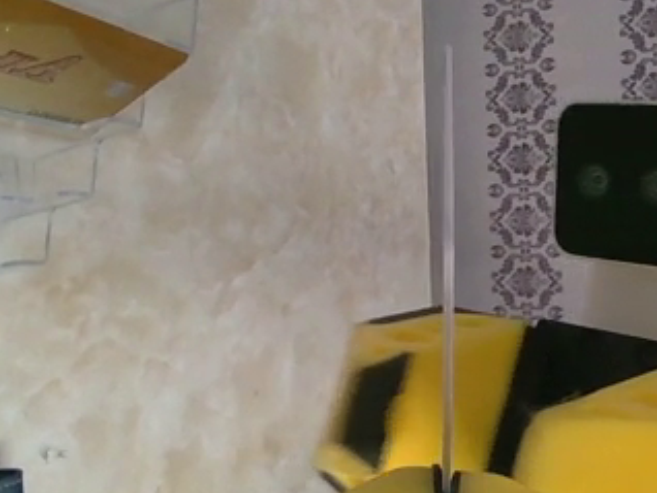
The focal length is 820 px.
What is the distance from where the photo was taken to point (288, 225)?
1.741 ft

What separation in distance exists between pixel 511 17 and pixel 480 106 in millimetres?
91

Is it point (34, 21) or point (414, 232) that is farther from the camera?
point (414, 232)

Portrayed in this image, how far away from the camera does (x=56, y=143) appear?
36.6 cm

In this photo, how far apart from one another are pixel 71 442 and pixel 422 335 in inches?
9.67

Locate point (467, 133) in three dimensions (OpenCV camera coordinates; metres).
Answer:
(0.138, -0.112, 0.789)

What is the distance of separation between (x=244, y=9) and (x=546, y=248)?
39.4 cm

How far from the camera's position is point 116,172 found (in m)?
0.398

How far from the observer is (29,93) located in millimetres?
269

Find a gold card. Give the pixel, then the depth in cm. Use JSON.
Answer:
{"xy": [23, 58], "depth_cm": 25.2}

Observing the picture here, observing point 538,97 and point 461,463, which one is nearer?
point 461,463

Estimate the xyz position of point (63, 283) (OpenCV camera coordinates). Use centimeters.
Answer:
(-11.3, 1.6, 36.9)

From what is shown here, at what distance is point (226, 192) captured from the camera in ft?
1.548

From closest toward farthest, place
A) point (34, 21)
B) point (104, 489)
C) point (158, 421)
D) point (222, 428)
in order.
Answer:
point (34, 21) < point (104, 489) < point (158, 421) < point (222, 428)

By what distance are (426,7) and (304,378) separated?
43.5 centimetres

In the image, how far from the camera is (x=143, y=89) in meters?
0.295

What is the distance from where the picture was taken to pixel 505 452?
0.189 m

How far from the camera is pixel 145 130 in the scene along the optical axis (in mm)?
415
